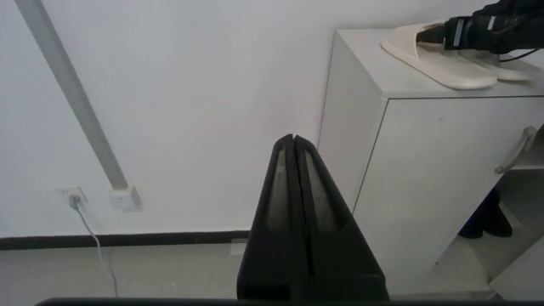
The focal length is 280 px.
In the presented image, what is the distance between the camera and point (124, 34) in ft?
1.953

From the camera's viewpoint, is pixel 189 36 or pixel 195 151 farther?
pixel 195 151

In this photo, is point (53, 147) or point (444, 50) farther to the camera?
point (53, 147)

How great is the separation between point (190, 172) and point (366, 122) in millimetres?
580

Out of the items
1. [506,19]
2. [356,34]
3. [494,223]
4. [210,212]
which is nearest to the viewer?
[506,19]

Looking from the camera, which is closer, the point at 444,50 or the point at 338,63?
the point at 444,50

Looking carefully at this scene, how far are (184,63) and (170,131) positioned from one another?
0.199 m

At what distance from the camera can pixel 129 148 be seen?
0.778 metres

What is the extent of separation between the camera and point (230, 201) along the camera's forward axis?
951 millimetres

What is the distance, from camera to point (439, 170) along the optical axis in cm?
48.3

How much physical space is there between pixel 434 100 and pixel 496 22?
13.8 centimetres

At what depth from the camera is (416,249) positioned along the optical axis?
674 mm

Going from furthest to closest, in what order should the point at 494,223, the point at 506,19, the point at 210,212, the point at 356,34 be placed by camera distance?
1. the point at 210,212
2. the point at 494,223
3. the point at 356,34
4. the point at 506,19

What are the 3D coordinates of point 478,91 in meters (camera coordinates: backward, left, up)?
(-0.384, -0.296, 0.094)

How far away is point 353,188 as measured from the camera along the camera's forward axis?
0.523 meters

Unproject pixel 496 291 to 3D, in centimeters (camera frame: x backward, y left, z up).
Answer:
(-85.3, -71.7, -42.0)

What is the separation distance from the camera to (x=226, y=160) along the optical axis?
2.726ft

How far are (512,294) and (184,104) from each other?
107.0 centimetres

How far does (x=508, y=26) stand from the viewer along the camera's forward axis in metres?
0.368

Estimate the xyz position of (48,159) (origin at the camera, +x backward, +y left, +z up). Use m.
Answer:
(-0.781, 0.629, -0.005)

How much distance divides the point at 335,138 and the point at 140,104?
19.31 inches

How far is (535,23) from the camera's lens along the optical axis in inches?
13.57

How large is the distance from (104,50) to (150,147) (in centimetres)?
27.2
